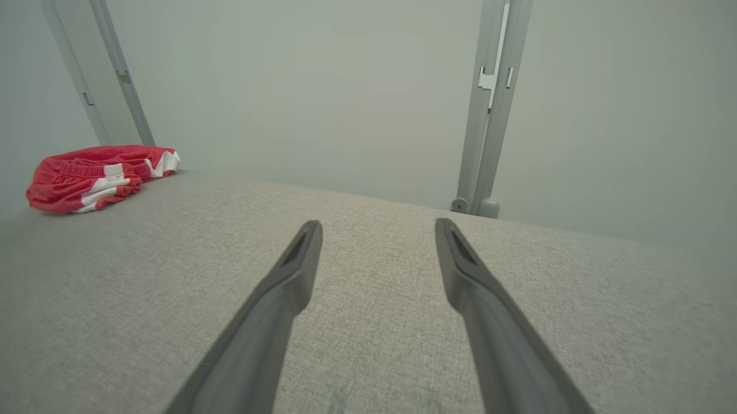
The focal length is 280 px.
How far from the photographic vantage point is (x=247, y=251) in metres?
0.261

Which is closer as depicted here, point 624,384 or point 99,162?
point 624,384

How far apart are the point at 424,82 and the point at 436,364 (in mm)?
514

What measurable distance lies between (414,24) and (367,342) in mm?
540

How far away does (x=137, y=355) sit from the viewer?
17.3 cm

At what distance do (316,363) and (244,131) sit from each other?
0.728m

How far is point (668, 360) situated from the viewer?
16.2cm

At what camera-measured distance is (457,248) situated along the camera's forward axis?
0.092 m

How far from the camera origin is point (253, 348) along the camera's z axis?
6.2cm

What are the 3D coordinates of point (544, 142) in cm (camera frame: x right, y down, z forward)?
(33.3, -12.2, 52.8)

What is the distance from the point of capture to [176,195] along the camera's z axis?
37.9 centimetres

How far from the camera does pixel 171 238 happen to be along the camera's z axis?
0.284 metres

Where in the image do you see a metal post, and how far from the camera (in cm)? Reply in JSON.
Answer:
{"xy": [489, 115], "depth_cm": 54.3}

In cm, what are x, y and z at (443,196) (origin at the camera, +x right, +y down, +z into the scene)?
(17.2, -2.2, 64.6)

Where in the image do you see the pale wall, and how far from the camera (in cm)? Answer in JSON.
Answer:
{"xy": [316, 85], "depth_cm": 63.0}

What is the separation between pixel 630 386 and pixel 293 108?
2.306ft

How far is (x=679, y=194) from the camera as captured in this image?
0.481 m

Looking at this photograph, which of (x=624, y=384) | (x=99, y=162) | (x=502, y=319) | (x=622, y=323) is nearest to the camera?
(x=502, y=319)

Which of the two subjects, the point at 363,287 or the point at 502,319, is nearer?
the point at 502,319
